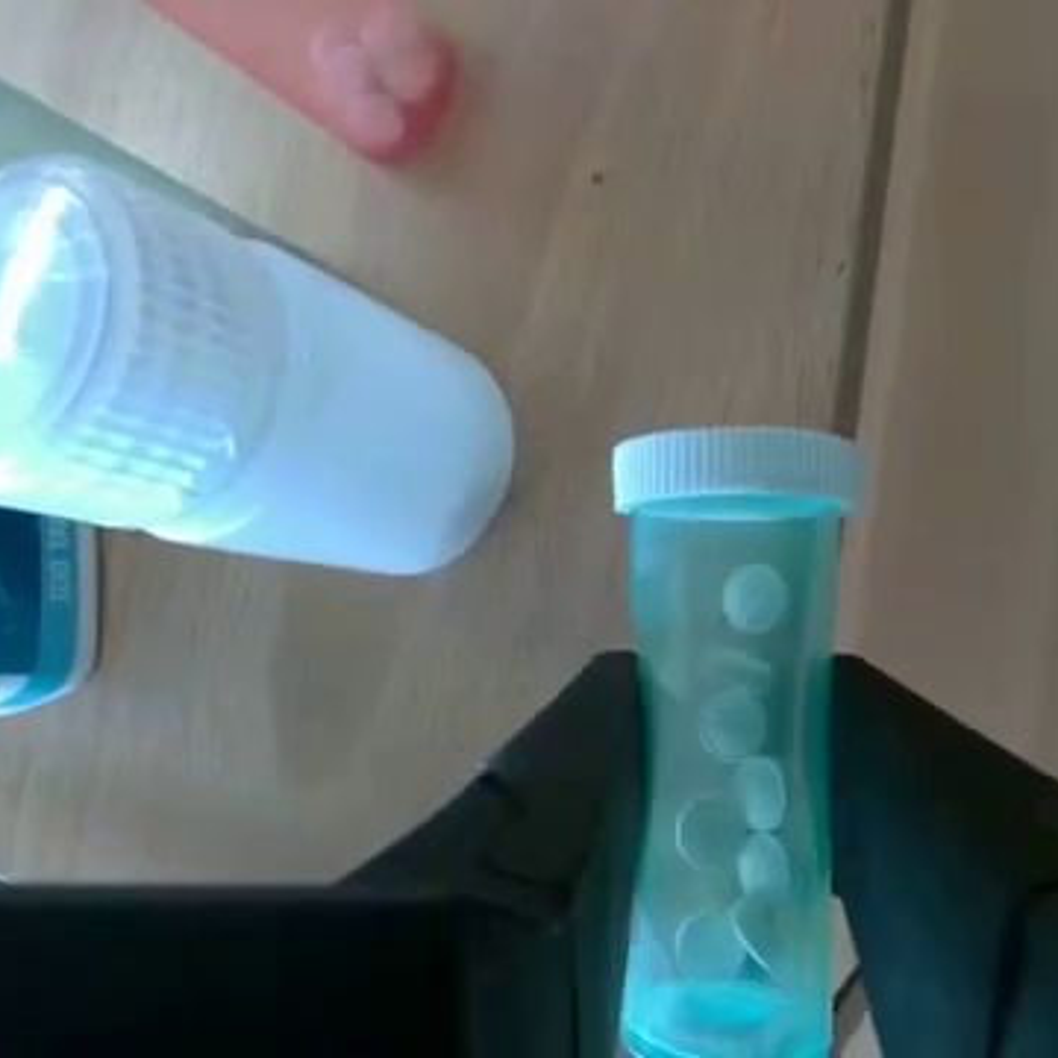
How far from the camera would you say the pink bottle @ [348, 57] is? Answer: 130 mm
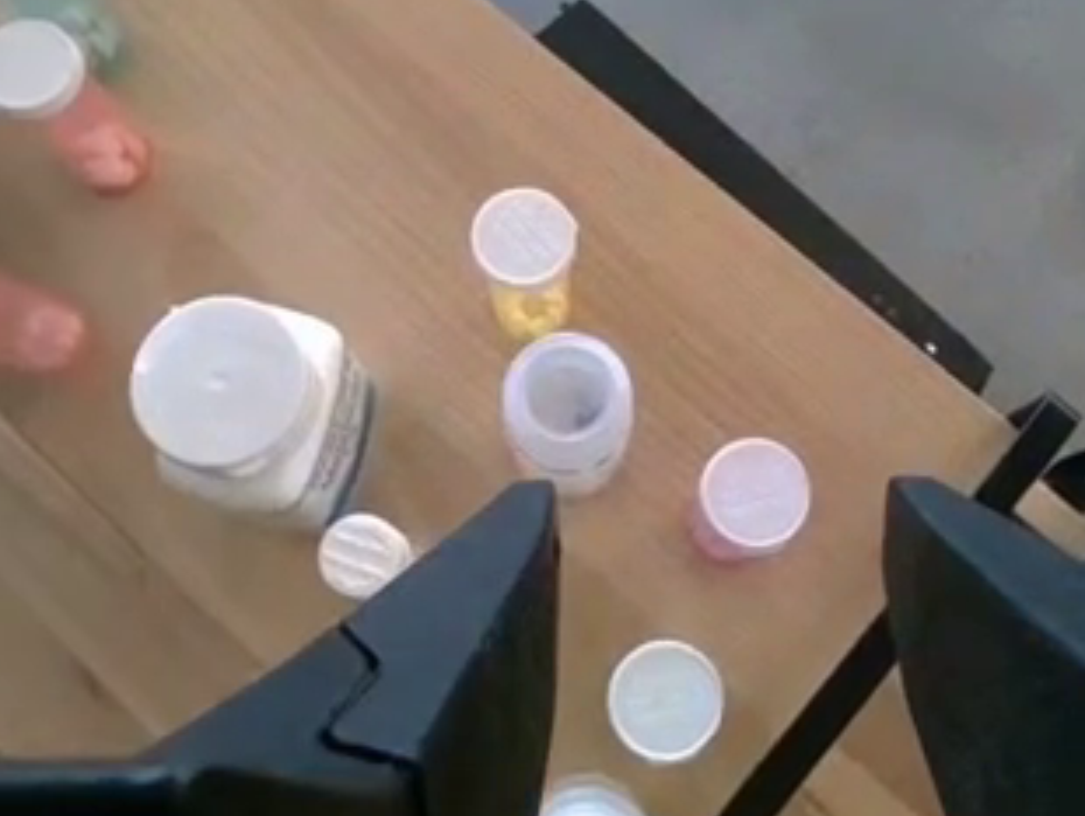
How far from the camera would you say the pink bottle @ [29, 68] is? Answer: 297 mm
